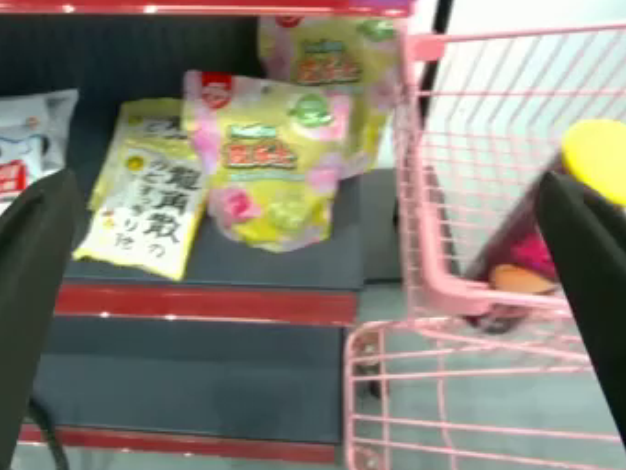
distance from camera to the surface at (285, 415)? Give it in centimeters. 100.4
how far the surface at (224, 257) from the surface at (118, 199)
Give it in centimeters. 14.7
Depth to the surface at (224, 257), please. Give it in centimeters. 70.2
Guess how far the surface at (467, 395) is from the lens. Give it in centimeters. 116.3
